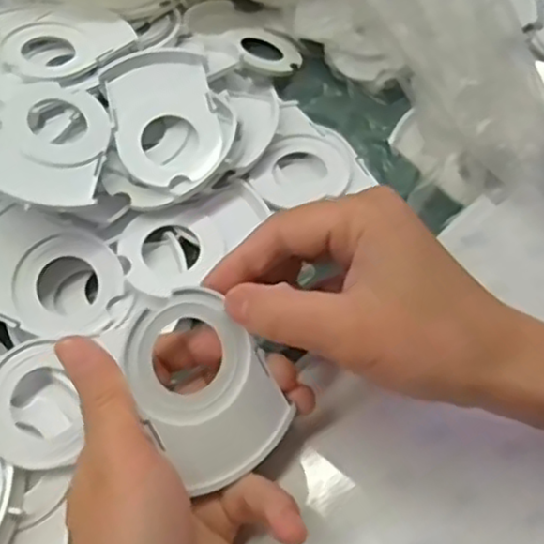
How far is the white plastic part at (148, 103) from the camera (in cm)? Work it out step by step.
Edge pixels: (136, 52), (175, 186)
Actual size ≈ 7.4 cm
Apparent size = √((175 − 136)² + (186 − 52)²) = 140 px
Focal length ≈ 660 px
Distance = focal length × actual size ÷ apparent size = 660 × 7.4 ÷ 140 = 34.9 cm
